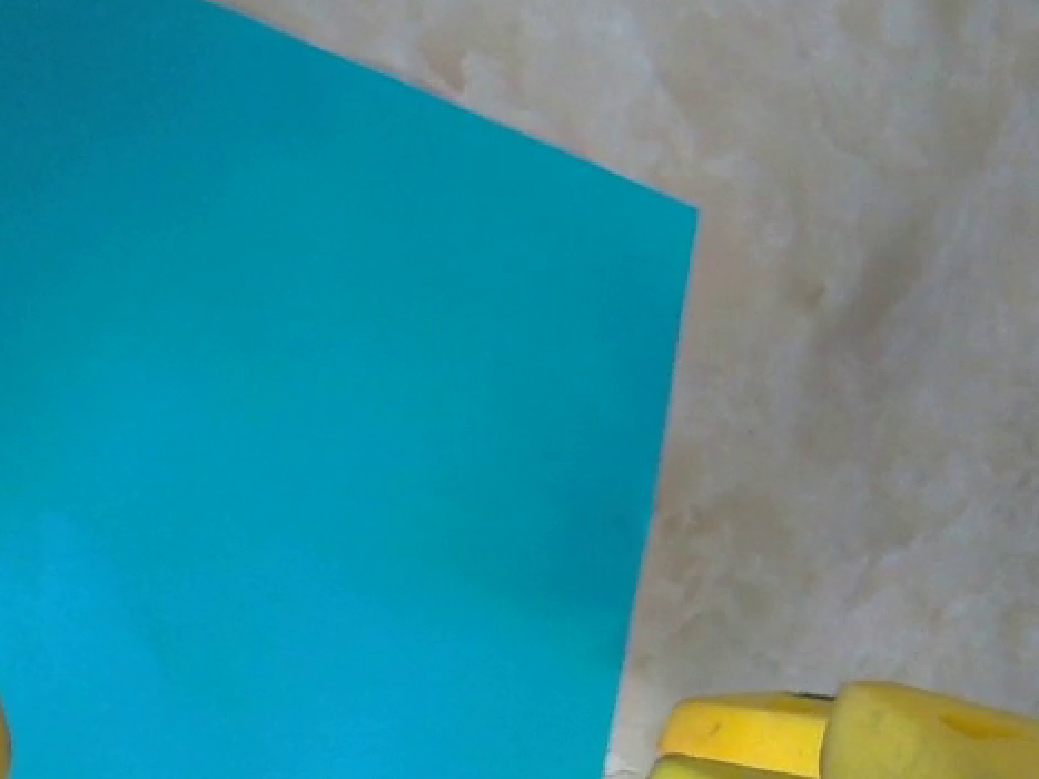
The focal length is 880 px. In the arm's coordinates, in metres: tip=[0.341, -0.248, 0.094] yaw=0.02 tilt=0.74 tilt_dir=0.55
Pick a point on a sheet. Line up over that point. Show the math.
Sheet: at (223, 484)
Going straight down, the gripper lands at: (140, 554)
Offset right in the image ≈ 0.016 m
Offset up in the image ≈ 0.011 m
Image right, in the arm's axes = (cos(yaw), sin(yaw)) = (cos(0.02), sin(0.02)) = (1.000, 0.020)
Image up, in the arm's axes = (-sin(yaw), cos(yaw)) = (-0.020, 1.000)
Move = offset right × image right + offset up × image up = 0.016 × (1.000, 0.020) + 0.011 × (-0.020, 1.000) = (0.016, 0.011) m
Target = tip + move = (0.341, -0.248) + (0.016, 0.011) = (0.357, -0.237) m
Length of the move = √(0.016² + 0.011²) = 0.019 m
Already lined up (within 0.02 m)? 0.019 < 0.02, so yes
